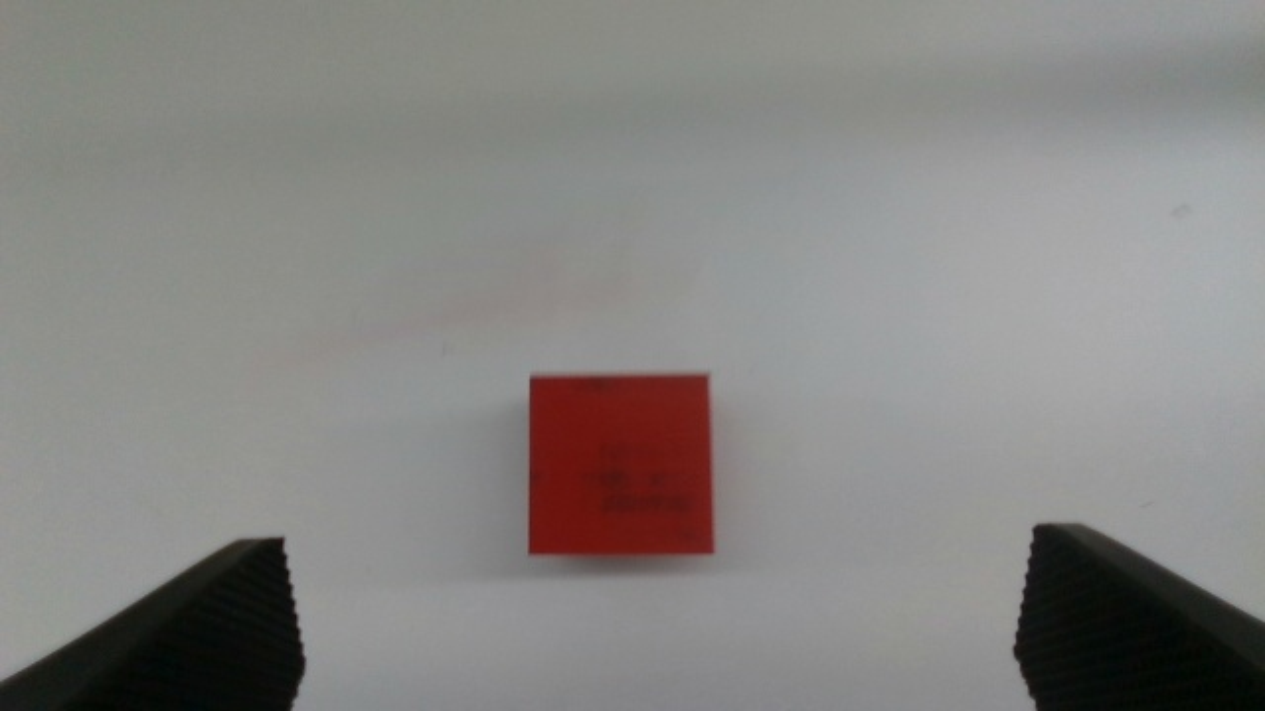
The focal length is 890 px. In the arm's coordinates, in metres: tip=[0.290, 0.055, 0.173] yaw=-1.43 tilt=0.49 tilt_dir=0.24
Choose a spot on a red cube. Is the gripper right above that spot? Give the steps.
Red cube: at (621, 465)
Spot straight below the gripper: (681, 526)
Error right in the image ≈ -0.018 m
Error up in the image ≈ 0.018 m
Image right, in the arm's axes = (cos(yaw), sin(yaw)) = (cos(-1.43), sin(-1.43)) = (0.140, -0.990)
Image up, in the arm's axes = (-sin(yaw), cos(yaw)) = (0.990, 0.140)
Move = error right × image right + error up × image up = -0.018 × (0.140, -0.990) + 0.018 × (0.990, 0.140) = (0.015, 0.020) m
New position = tip + move = (0.290, 0.055) + (0.015, 0.020) = (0.305, 0.075) m
Distance to move = √(0.015² + 0.020²) = 0.025 m
Lined up (within 0.02 m)? 0.025 ≥ 0.02, so no
